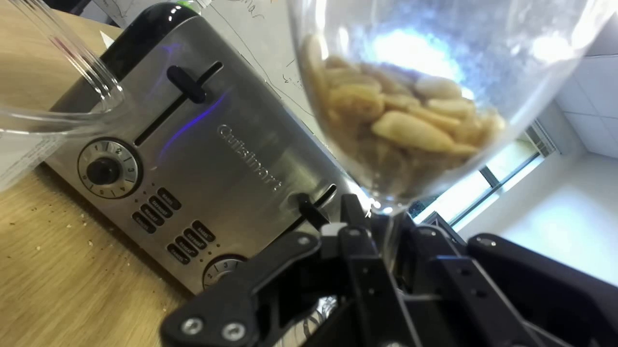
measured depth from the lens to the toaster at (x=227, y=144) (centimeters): 29
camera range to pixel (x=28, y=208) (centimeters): 26
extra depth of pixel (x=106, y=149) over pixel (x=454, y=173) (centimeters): 17
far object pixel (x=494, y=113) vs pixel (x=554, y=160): pixel (x=554, y=160)
